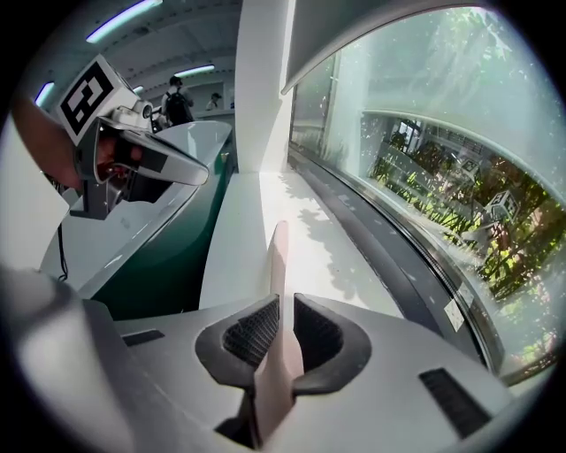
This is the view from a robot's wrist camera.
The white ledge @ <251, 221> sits 28.5 centimeters from the camera.
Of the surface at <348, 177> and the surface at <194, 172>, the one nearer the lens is the surface at <194, 172>.
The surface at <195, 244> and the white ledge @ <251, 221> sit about 12.2 centimeters from each other.
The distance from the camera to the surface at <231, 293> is 16.5 centimeters.
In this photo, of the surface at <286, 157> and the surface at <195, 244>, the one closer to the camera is the surface at <195, 244>.
